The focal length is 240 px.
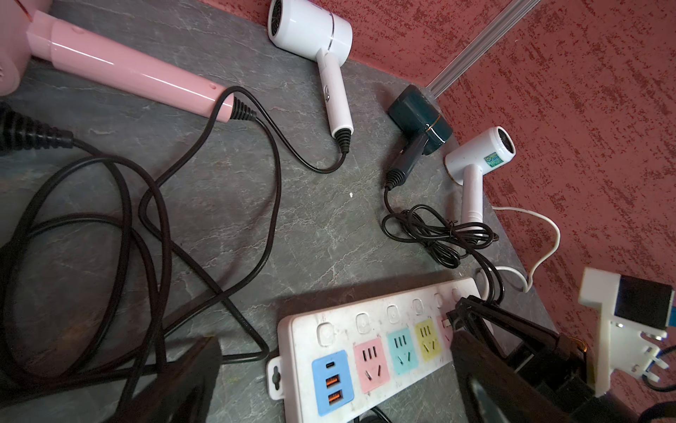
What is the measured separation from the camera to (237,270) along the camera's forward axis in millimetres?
208

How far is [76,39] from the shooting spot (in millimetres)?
170

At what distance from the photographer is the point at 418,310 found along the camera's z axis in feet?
0.87

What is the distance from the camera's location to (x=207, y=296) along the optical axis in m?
0.19

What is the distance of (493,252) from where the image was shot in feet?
1.62

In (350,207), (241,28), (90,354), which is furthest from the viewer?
(241,28)

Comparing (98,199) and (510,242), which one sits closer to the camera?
(98,199)

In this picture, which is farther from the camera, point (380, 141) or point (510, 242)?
point (510, 242)

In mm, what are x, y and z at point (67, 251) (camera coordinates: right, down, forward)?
(-175, 25, 154)

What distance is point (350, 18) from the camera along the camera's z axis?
433mm

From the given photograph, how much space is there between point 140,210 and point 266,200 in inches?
4.10

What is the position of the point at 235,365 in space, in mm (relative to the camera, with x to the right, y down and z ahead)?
(-76, 111, 181)

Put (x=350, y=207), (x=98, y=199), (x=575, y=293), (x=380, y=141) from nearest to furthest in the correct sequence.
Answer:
(x=98, y=199), (x=350, y=207), (x=380, y=141), (x=575, y=293)

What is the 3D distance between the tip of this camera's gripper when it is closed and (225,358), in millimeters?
126

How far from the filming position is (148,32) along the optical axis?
252mm

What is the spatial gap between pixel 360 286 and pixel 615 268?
0.59 m

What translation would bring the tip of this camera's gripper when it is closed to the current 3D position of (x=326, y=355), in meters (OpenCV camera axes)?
(-0.007, 0.059, 0.096)

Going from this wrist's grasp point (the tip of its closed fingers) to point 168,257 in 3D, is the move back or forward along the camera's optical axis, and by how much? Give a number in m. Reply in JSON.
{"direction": "forward", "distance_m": 0.057}

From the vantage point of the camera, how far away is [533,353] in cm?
20.8

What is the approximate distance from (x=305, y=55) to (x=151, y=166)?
28.0 cm

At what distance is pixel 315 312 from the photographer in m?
0.20

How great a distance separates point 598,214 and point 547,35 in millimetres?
385

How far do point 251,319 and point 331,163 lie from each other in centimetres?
20.7

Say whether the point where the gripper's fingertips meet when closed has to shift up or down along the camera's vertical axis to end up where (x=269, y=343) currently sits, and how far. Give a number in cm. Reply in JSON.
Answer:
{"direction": "down", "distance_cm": 5.5}

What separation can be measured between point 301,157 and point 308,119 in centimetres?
6.8

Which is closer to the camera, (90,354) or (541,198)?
(90,354)

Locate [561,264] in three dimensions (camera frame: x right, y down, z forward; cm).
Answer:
(52.6, 11.8, 55.1)
